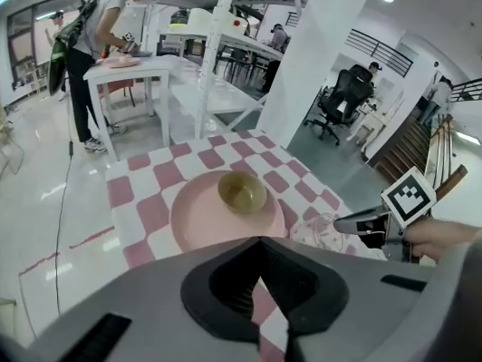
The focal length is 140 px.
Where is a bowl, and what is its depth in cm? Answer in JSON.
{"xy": [245, 195], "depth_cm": 35.5}
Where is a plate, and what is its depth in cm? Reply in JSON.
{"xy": [202, 220], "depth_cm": 27.7}
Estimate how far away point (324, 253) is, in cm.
6.9
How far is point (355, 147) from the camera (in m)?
2.485
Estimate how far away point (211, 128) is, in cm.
136.5
